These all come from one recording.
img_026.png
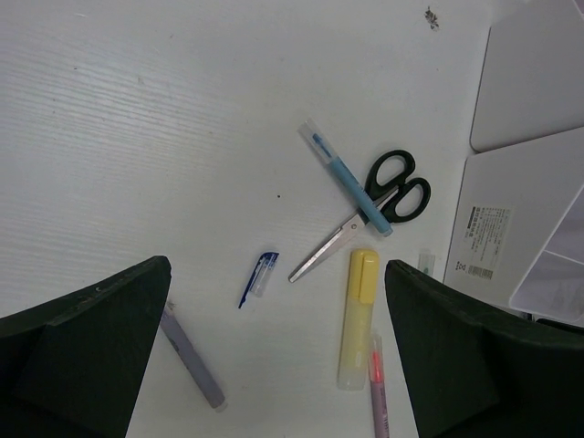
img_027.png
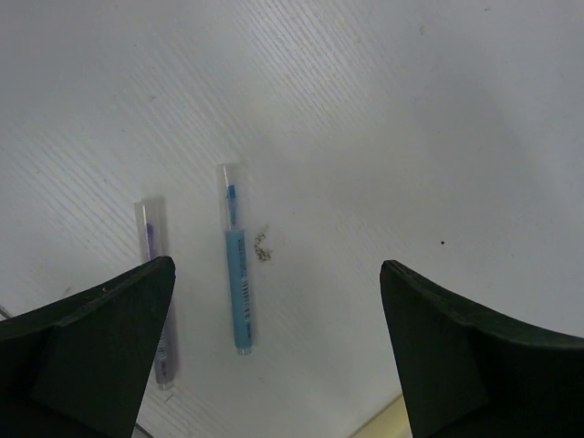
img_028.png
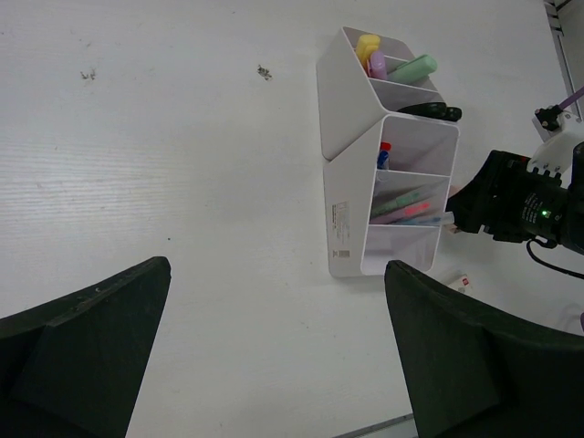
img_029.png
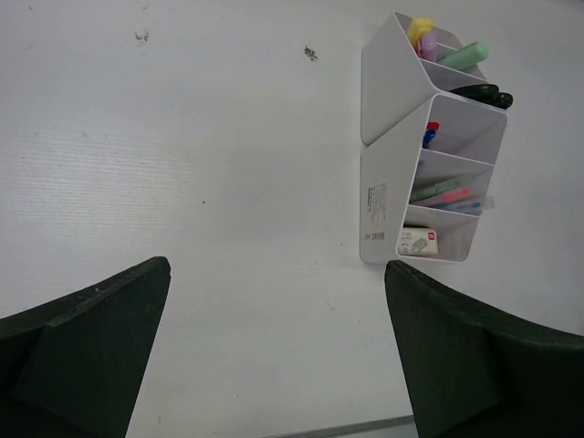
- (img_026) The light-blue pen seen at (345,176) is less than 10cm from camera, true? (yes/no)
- no
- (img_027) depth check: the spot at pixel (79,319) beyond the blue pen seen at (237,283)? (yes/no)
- no
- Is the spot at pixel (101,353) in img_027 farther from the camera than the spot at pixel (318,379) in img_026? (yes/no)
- no
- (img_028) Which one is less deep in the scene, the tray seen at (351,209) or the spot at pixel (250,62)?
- the tray seen at (351,209)
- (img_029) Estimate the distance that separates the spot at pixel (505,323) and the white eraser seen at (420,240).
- 32.8cm
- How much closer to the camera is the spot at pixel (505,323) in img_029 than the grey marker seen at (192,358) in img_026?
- 17.2cm
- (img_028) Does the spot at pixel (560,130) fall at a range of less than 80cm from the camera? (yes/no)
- yes
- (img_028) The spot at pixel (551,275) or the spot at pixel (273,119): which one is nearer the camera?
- the spot at pixel (273,119)
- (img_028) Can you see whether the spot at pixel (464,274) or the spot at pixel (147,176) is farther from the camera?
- the spot at pixel (464,274)
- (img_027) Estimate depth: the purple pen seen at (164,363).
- 22.5cm
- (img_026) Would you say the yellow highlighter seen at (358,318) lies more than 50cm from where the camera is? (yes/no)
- no
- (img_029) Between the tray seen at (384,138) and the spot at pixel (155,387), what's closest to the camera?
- the spot at pixel (155,387)
